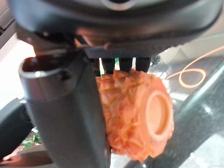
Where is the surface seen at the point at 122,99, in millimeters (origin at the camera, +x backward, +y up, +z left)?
(-79, -11, -7)

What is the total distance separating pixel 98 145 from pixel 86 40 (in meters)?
0.056

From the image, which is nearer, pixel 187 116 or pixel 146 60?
pixel 146 60

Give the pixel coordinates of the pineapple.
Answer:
[135, 114]

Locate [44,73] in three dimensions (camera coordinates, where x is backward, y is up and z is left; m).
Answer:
(-0.042, 0.004, 0.025)

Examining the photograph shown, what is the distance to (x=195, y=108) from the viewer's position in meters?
0.208

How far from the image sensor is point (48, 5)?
39 mm

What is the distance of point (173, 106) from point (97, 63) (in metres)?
0.228

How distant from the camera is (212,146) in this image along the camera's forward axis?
0.150m

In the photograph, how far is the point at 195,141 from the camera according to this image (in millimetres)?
173

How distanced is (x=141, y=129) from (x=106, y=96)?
3.4 cm

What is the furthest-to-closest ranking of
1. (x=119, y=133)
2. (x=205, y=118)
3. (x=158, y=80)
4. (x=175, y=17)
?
(x=205, y=118), (x=158, y=80), (x=119, y=133), (x=175, y=17)

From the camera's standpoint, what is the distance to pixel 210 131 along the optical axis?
0.164 meters

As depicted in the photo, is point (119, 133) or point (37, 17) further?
point (119, 133)

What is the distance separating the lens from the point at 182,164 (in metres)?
0.166

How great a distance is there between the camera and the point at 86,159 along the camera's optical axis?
0.059m

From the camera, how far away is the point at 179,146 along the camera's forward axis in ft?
0.613

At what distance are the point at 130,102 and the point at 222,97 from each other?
0.657 feet
